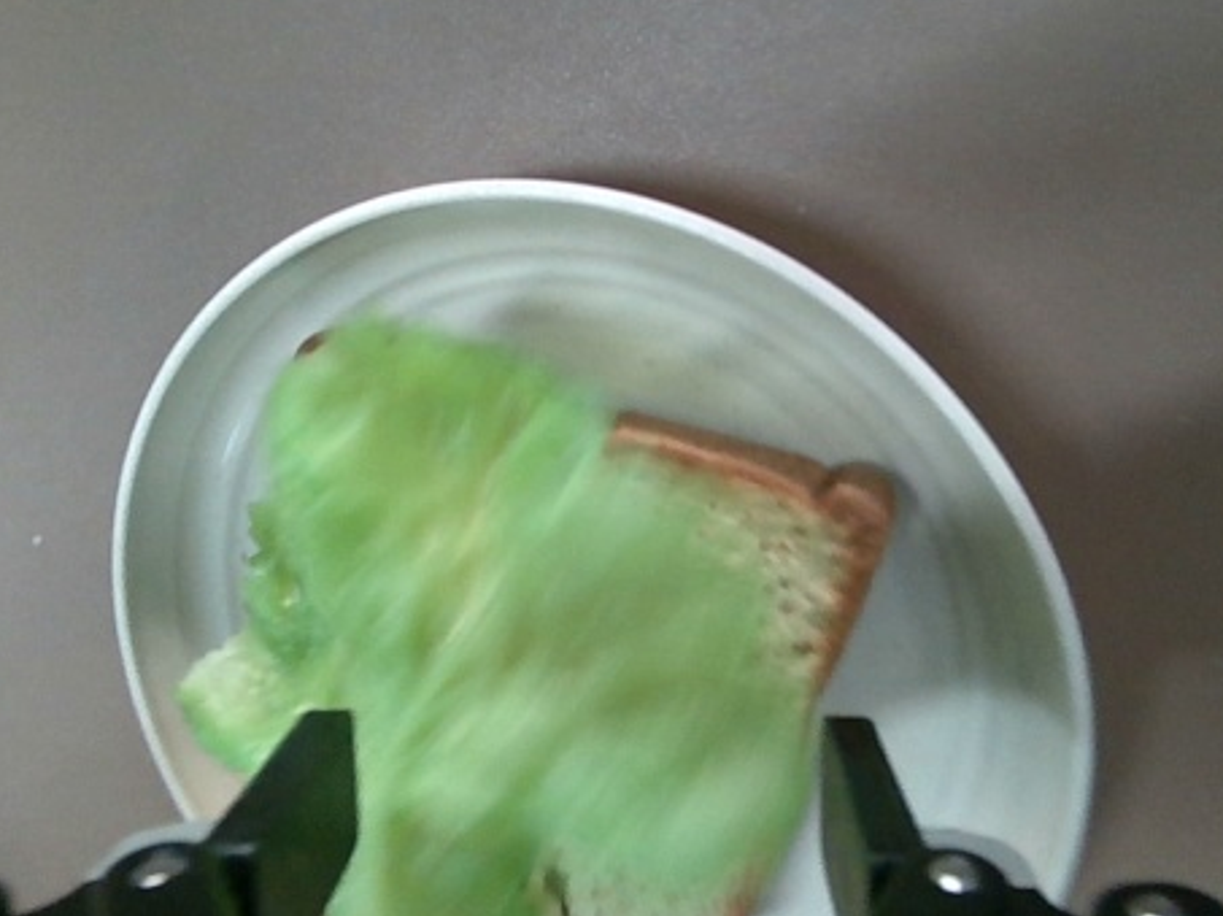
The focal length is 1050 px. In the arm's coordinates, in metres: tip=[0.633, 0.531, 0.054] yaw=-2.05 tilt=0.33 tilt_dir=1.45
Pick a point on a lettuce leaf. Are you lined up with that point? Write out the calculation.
Lettuce leaf: pixel (514, 633)
Going straight down, the gripper lands at: (641, 691)
Error right in the image ≈ -0.021 m
Error up in the image ≈ 0.010 m
Image right, in the arm's axes = (cos(yaw), sin(yaw)) = (cos(-2.05), sin(-2.05)) = (-0.461, -0.887)
Image up, in the arm's axes = (-sin(yaw), cos(yaw)) = (0.887, -0.461)
Move = error right × image right + error up × image up = -0.021 × (-0.461, -0.887) + 0.010 × (0.887, -0.461) = (0.019, 0.014) m
Target = tip + move = (0.633, 0.531) + (0.019, 0.014) = (0.652, 0.545) m
Length of the move = √(0.019² + 0.014²) = 0.024 m
Lined up (within 0.02 m)? 0.024 ≥ 0.02, so no
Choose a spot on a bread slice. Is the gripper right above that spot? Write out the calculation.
Bread slice: pixel (781, 539)
Going straight down, the gripper lands at: (641, 691)
Error right in the image ≈ 0.022 m
Error up in the image ≈ 0.026 m
Image right, in the arm's axes = (cos(yaw), sin(yaw)) = (cos(-2.05), sin(-2.05)) = (-0.461, -0.887)
Image up, in the arm's axes = (-sin(yaw), cos(yaw)) = (0.887, -0.461)
Move = error right × image right + error up × image up = 0.022 × (-0.461, -0.887) + 0.026 × (0.887, -0.461) = (0.013, -0.032) m
Target = tip + move = (0.633, 0.531) + (0.013, -0.032) = (0.646, 0.499) m
Length of the move = √(0.013² + (-0.032)²) = 0.035 m
Lined up (within 0.02 m)? 0.035 ≥ 0.02, so no
